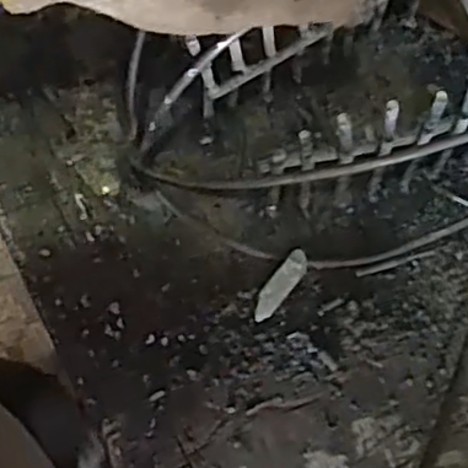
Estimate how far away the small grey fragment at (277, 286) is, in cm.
38.3
